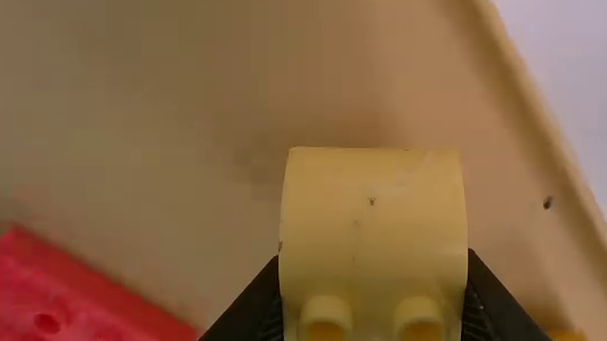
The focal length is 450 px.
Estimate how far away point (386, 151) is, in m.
0.089
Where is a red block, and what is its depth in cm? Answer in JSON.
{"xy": [70, 324], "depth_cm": 12.9}
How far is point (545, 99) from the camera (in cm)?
12.0
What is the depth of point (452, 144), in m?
0.122
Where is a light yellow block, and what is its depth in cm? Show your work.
Pixel: (374, 224)
Edges: (280, 266), (466, 266)
Size in the image = 466 - 280 = 186 px
Physical size ~ 3.2 cm
Depth = focal length * physical size / size in the image = 450 * 3.2 / 186 = 7.7 cm
